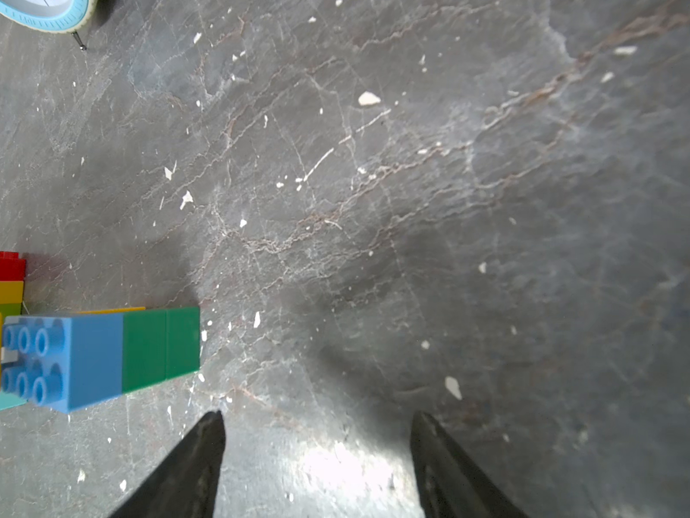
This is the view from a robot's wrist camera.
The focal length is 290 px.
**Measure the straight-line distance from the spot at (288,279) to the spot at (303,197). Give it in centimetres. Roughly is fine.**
3cm

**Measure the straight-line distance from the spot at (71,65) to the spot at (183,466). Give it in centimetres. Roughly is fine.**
32cm

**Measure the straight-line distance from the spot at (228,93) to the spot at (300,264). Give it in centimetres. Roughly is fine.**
10cm

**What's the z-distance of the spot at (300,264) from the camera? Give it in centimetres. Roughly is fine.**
13cm

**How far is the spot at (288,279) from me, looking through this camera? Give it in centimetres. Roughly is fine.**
13cm

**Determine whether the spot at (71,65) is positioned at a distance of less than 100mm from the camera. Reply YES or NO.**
NO

